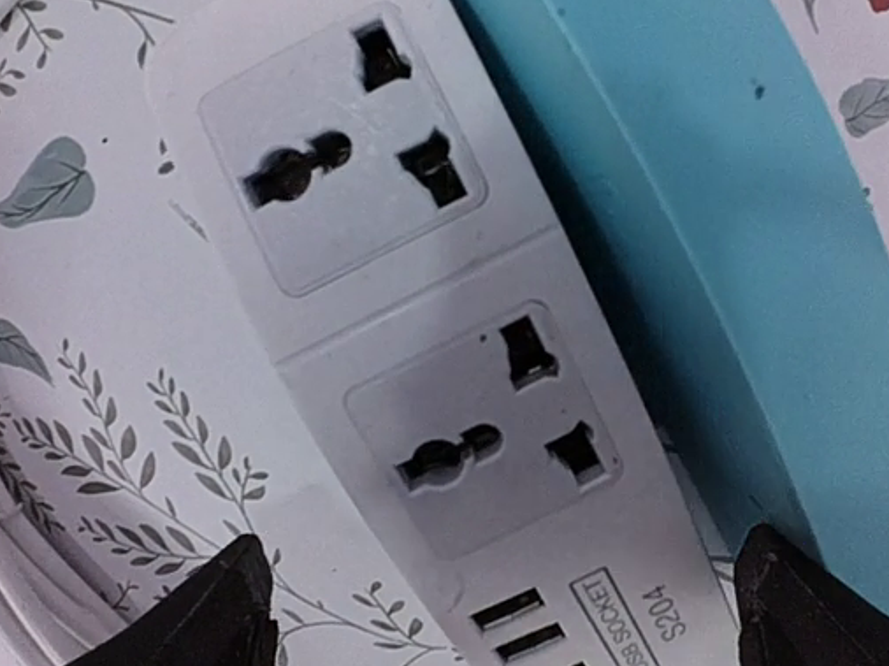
On screen, is the small white charger at pixel [390, 238] positioned down or up compared with the blue charger at pixel [652, 74]?
Down.
In the picture, would the small white charger at pixel [390, 238] be moved right or left to get to the blue charger at pixel [652, 74]?
Right.
